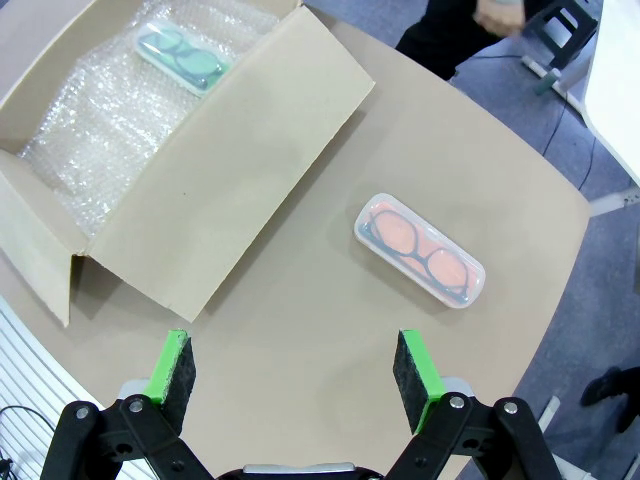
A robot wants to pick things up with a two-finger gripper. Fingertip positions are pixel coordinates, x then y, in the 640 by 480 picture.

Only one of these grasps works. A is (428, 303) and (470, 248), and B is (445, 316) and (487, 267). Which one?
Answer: A

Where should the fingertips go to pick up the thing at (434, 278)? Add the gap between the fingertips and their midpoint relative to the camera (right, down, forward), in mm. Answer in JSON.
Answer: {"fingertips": [[399, 283], [439, 222]], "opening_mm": 88, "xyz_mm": [114, 6, 405]}

